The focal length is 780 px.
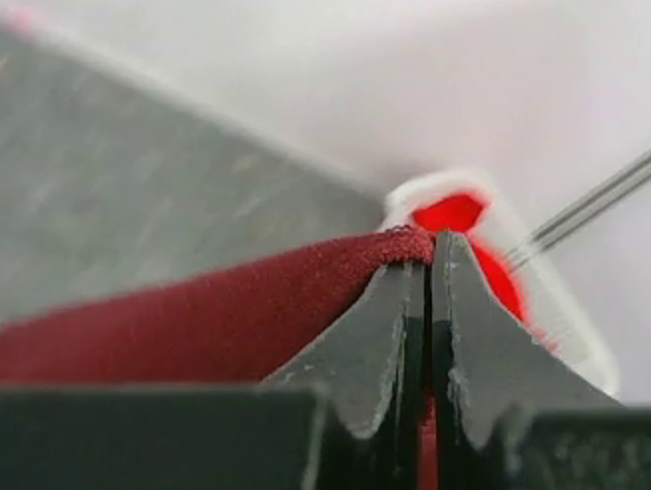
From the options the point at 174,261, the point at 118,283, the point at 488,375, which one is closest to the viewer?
the point at 488,375

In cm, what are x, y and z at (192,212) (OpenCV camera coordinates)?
(-13.2, -3.5, 81.3)

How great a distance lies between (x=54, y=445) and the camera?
36mm

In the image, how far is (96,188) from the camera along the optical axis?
74.6 cm

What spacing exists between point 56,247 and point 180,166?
0.614ft

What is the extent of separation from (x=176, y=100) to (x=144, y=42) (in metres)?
0.08

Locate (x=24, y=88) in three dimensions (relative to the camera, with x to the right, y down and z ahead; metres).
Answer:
(-0.276, -0.147, 0.754)

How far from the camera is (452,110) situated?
971 millimetres

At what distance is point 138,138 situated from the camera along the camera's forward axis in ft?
2.68

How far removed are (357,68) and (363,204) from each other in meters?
0.20

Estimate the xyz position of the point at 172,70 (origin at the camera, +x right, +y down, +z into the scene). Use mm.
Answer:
(-166, -193, 870)

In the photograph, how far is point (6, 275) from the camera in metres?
0.64

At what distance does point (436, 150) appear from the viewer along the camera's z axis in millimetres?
1029

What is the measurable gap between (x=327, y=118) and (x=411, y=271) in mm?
849

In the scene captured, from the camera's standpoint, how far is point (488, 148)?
1037 mm

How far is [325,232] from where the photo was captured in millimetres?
944

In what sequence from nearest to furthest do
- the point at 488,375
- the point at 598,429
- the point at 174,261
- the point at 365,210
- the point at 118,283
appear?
the point at 598,429, the point at 488,375, the point at 118,283, the point at 174,261, the point at 365,210

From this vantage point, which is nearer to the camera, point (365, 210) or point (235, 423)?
point (235, 423)

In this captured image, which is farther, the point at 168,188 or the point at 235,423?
the point at 168,188

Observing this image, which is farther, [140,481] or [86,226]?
[86,226]

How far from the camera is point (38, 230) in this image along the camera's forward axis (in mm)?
683

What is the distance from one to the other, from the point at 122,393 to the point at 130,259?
0.71 meters

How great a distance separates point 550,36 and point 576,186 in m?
0.31
